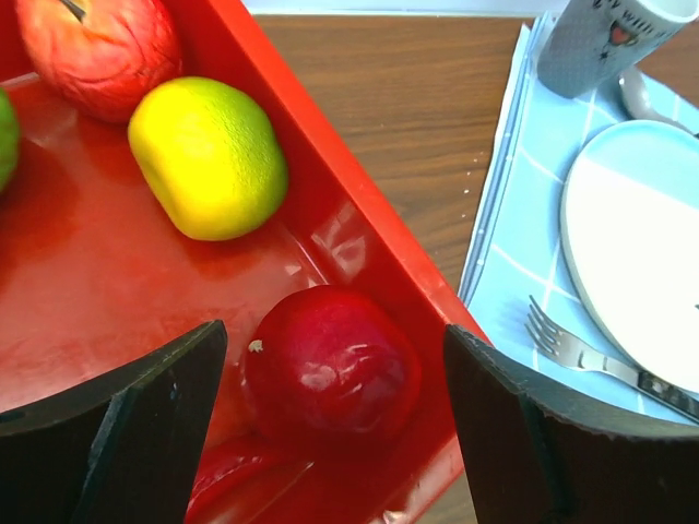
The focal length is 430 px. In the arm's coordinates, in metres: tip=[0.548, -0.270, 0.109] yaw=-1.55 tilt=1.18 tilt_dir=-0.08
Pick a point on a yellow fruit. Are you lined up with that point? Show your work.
Yellow fruit: at (202, 139)
Spot straight below the gripper: (326, 340)
Error right in the picture: about -0.052 m
Error up in the picture: about 0.077 m
Picture right, in the arm's axes = (cos(yaw), sin(yaw)) = (cos(-1.55), sin(-1.55)) = (0.021, -1.000)
Picture up, in the arm's axes = (-sin(yaw), cos(yaw)) = (1.000, 0.021)
Move = error right * picture right + error up * picture up = -0.052 * (0.021, -1.000) + 0.077 * (1.000, 0.021) = (0.076, 0.054) m
Target = tip + move = (0.548, -0.270) + (0.076, 0.054) = (0.624, -0.216) m
Length of the move = sqrt(0.076^2 + 0.054^2) = 0.093 m
Lined up (within 0.02 m)? 0.093 >= 0.02, so no
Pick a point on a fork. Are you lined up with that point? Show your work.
Fork: at (554, 341)
Spot straight below the gripper: (326, 340)
Error right in the picture: about 0.160 m
Error up in the picture: about 0.017 m
Picture right, in the arm's axes = (cos(yaw), sin(yaw)) = (cos(-1.55), sin(-1.55)) = (0.021, -1.000)
Picture up, in the arm's axes = (-sin(yaw), cos(yaw)) = (1.000, 0.021)
Move = error right * picture right + error up * picture up = 0.160 * (0.021, -1.000) + 0.017 * (1.000, 0.021) = (0.020, -0.160) m
Target = tip + move = (0.548, -0.270) + (0.020, -0.160) = (0.568, -0.430) m
Length of the move = sqrt(0.020^2 + (-0.160)^2) = 0.161 m
Lined up (within 0.02 m)? 0.161 >= 0.02, so no
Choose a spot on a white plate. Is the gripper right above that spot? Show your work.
White plate: at (629, 206)
Spot straight below the gripper: (326, 340)
Error right in the picture: about 0.240 m
Error up in the picture: about 0.118 m
Picture right, in the arm's axes = (cos(yaw), sin(yaw)) = (cos(-1.55), sin(-1.55)) = (0.021, -1.000)
Picture up, in the arm's axes = (-sin(yaw), cos(yaw)) = (1.000, 0.021)
Move = error right * picture right + error up * picture up = 0.240 * (0.021, -1.000) + 0.118 * (1.000, 0.021) = (0.123, -0.238) m
Target = tip + move = (0.548, -0.270) + (0.123, -0.238) = (0.671, -0.508) m
Length of the move = sqrt(0.123^2 + (-0.238)^2) = 0.268 m
Lined up (within 0.02 m)? 0.268 >= 0.02, so no
